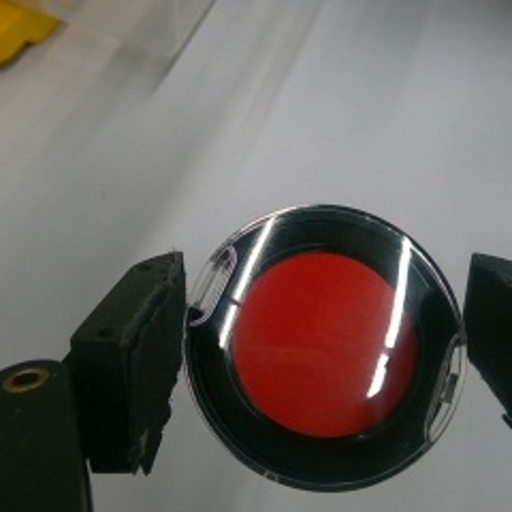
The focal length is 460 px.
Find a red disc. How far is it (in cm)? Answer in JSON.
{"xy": [325, 346], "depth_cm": 8.4}
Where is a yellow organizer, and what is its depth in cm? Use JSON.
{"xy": [5, 26], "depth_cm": 23.2}
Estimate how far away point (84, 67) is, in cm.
25.7
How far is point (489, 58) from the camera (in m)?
0.303
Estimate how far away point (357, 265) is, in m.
0.090
